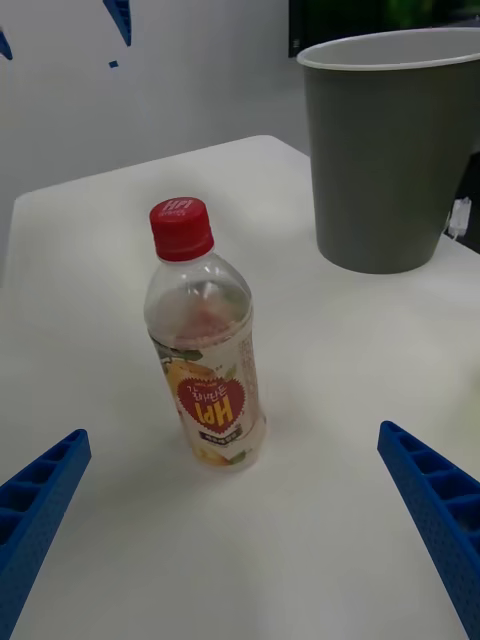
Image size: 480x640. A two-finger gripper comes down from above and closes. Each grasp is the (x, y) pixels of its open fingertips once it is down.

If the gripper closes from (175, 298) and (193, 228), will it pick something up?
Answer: Yes

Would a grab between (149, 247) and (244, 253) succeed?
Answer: Yes

